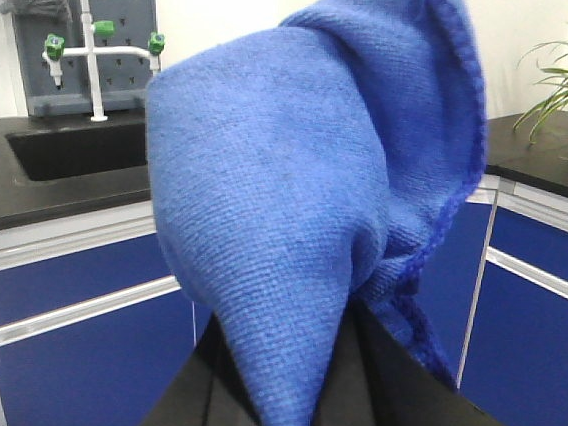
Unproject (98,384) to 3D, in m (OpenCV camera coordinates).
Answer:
(-0.379, 0.351, 1.034)

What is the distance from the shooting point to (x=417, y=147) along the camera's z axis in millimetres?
126

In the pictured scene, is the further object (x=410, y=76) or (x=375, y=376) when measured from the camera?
(x=410, y=76)

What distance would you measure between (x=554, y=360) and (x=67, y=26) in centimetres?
149.7

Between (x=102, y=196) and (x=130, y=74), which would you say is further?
(x=130, y=74)

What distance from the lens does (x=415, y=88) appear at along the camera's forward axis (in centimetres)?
11.8

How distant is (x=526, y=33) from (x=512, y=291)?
79.3 cm

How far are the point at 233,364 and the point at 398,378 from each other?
0.095 feet

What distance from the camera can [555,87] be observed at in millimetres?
1595

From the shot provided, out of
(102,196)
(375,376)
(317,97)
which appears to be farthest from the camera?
(102,196)

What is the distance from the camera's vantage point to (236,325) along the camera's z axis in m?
0.09

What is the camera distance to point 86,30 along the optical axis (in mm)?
1308

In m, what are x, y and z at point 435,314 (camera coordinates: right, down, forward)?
(0.401, 0.269, 1.319)

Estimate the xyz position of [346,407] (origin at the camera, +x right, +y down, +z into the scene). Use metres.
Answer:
(0.010, 0.032, 0.083)

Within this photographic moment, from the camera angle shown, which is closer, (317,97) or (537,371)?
(317,97)

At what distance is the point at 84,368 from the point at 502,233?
0.95 meters

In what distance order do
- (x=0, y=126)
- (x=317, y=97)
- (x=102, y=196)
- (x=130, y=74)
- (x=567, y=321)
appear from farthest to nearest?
(x=130, y=74)
(x=0, y=126)
(x=567, y=321)
(x=102, y=196)
(x=317, y=97)

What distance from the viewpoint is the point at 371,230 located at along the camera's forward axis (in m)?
0.11

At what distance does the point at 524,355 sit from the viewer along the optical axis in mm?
1168

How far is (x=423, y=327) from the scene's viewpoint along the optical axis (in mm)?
135

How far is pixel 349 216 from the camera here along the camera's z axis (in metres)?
0.10

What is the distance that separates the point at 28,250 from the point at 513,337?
3.465 ft

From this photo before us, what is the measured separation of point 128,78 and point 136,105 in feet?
0.35
